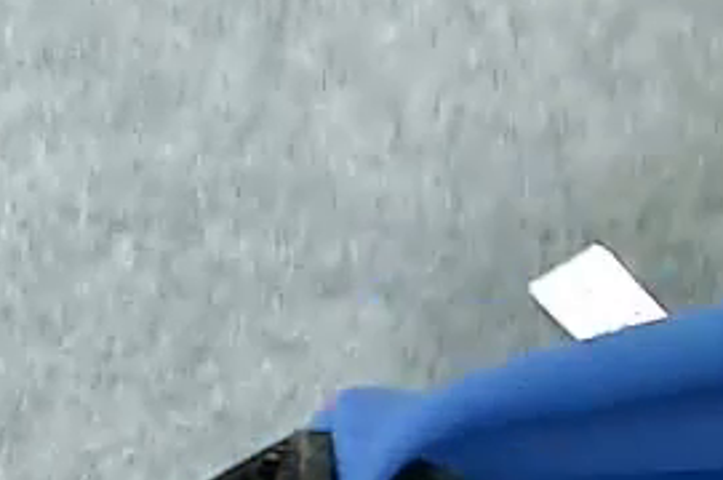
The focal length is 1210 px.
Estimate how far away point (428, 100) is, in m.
0.290
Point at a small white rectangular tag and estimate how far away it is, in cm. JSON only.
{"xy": [590, 294], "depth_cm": 28.1}
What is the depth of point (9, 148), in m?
0.282
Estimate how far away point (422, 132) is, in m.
0.288
